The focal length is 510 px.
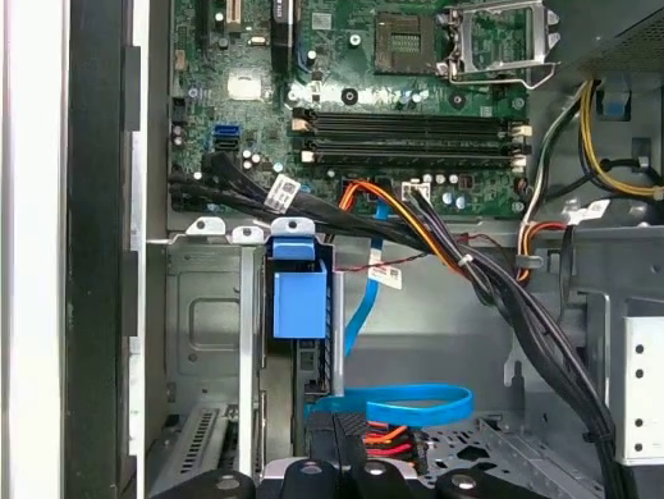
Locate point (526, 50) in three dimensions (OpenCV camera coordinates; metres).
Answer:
(0.133, -0.136, 0.352)

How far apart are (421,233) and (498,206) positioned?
91 millimetres

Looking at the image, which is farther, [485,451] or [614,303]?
[485,451]

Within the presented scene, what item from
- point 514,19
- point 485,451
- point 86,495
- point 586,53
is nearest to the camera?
point 86,495

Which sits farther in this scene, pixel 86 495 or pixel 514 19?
pixel 514 19

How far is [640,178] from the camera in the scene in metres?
0.376

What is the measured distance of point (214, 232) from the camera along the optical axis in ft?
0.643

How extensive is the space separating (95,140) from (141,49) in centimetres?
3.9

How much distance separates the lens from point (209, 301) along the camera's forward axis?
0.348m

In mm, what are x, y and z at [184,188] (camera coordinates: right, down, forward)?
(-87, -36, 295)

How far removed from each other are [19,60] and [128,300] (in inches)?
10.21

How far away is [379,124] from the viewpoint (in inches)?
13.40

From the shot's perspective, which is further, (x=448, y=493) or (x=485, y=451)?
(x=485, y=451)

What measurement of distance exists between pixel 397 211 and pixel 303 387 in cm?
13.2

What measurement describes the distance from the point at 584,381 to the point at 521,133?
0.166m

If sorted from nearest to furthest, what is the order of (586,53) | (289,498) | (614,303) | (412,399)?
(289,498) → (412,399) → (614,303) → (586,53)

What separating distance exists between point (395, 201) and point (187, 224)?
0.456 ft

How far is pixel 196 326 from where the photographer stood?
0.347 meters

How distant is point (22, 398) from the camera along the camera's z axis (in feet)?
1.113

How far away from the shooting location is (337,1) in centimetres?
34.3

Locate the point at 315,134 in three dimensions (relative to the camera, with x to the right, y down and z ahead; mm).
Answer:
(-11, -75, 333)

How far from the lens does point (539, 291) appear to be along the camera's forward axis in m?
0.326

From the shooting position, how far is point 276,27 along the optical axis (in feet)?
0.891
